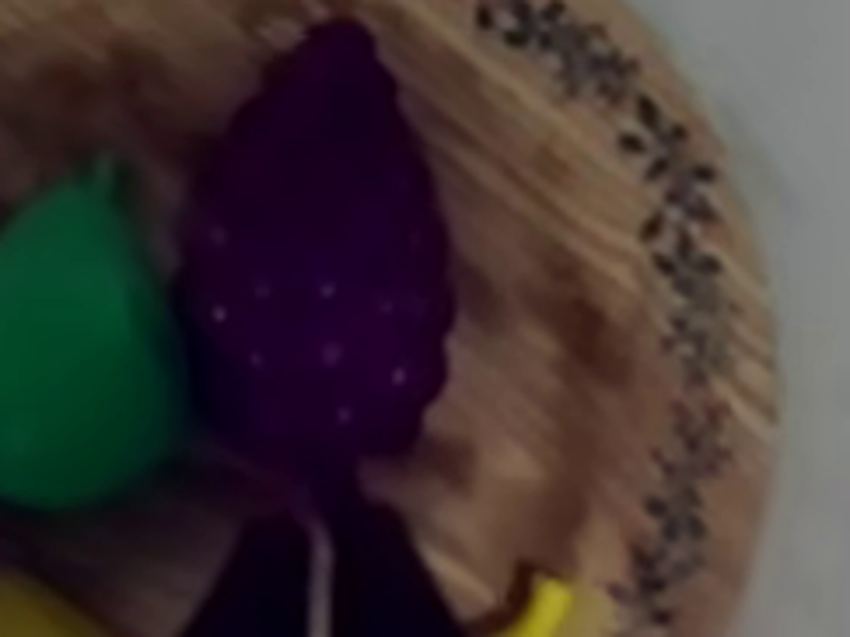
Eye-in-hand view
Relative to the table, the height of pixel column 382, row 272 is 48 mm.
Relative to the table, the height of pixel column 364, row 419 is 46 mm.
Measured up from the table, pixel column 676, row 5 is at 0 mm.
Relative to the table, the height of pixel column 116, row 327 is 50 mm.
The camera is 350 mm above the table.
